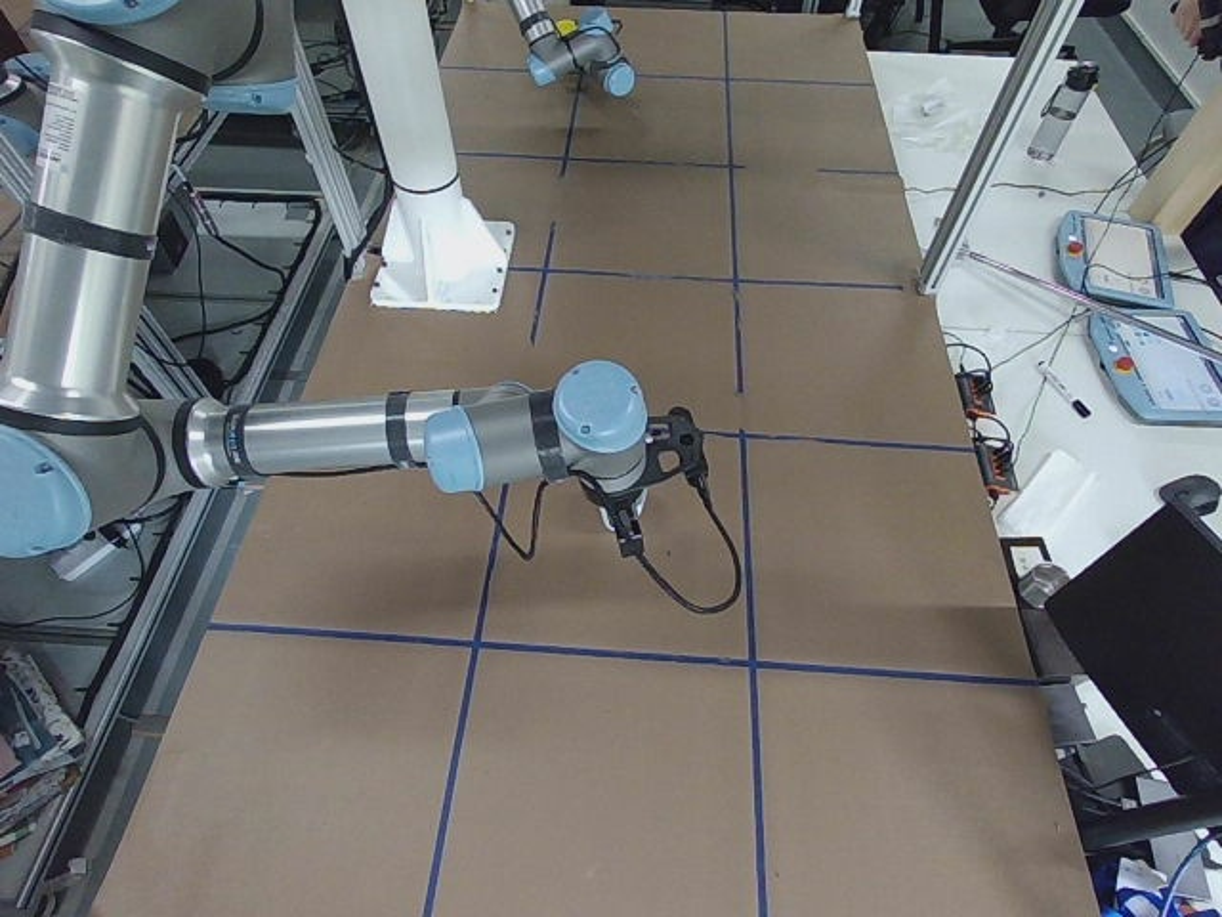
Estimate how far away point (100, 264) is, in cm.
56.6
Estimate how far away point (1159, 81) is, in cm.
342.7
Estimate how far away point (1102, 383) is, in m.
1.437
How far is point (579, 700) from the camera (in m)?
0.978
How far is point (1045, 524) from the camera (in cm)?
124.2
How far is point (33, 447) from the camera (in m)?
0.548
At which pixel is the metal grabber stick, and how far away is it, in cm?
(1018, 274), 163.1 cm
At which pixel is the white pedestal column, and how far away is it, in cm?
(436, 251), 137.0 cm
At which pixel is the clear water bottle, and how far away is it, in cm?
(1066, 102), 181.1 cm
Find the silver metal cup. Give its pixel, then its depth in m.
(1041, 581), 1.099 m
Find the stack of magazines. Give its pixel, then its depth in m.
(39, 742), 1.520 m
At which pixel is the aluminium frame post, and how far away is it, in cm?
(1049, 33), 101.7 cm
